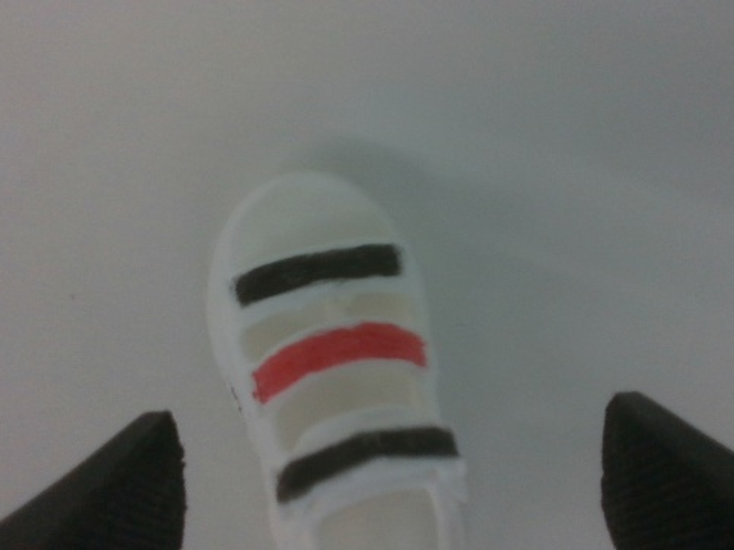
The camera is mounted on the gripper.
**Question:** Camera-to-point (733,365) range? In mm, please.
**Answer:** Approx. 227 millimeters

**Question:** Depth of the shoe at (332,381) from the viewer? In mm, please.
**Answer:** Approx. 157 millimeters

**Question:** Camera-to-white table at (623,182) range? In mm, please.
**Answer:** Approx. 226 millimeters

**Question:** Give the 3D distance separating the shoe at (332,381) and the white table at (623,182). In mm, please.
**Answer:** Approx. 127 millimeters

**Question:** Is point (19,358) less than 100 millimeters from the camera? Reply YES or NO.
**Answer:** NO

